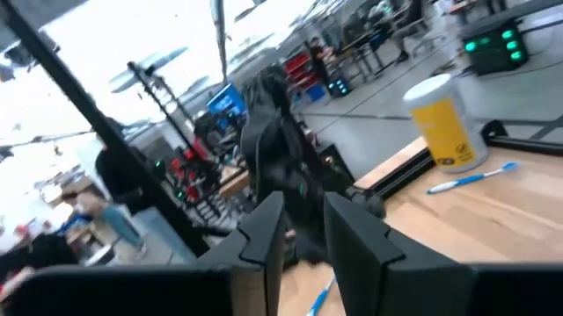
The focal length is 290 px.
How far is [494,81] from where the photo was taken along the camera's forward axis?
2.96 m

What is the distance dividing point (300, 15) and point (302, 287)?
18.073ft

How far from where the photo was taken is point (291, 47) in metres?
5.41

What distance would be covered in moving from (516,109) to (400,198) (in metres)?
2.32

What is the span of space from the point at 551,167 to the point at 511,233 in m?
0.18

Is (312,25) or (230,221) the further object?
(312,25)

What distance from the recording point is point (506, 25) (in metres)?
2.86

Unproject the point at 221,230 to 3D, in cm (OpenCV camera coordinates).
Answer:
(-14.7, 18.7, 71.4)

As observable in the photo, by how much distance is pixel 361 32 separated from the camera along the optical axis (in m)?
5.43

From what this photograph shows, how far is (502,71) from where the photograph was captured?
3.06 meters

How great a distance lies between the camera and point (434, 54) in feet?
16.09

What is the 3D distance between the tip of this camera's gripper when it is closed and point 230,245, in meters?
0.05

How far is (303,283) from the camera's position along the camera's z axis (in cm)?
65.5

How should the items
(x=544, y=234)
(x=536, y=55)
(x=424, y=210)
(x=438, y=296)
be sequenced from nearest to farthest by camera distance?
(x=438, y=296) → (x=544, y=234) → (x=424, y=210) → (x=536, y=55)

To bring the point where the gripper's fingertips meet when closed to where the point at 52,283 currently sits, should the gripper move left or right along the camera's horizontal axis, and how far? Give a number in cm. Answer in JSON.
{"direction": "left", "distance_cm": 3.8}

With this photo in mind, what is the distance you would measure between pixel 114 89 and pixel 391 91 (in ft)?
14.55

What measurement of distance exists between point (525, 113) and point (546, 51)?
126.1 cm

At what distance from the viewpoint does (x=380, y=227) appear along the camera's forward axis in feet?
0.25

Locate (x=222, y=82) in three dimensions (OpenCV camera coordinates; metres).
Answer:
(-1.035, -1.314, 5.094)

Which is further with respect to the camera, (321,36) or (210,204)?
(321,36)

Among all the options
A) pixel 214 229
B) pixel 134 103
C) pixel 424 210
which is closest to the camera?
pixel 424 210

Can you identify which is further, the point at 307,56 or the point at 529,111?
the point at 307,56

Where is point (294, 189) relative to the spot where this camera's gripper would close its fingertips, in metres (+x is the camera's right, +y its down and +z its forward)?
(0.006, 0.022, 0.237)

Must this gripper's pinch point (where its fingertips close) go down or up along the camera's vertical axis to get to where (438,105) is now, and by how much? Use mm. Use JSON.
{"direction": "up", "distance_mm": 126}

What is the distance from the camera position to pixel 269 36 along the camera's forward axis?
5.22 m

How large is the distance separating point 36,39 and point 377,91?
5.20 m

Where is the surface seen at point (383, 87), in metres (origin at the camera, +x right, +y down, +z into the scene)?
(1.875, -1.246, 5.192)
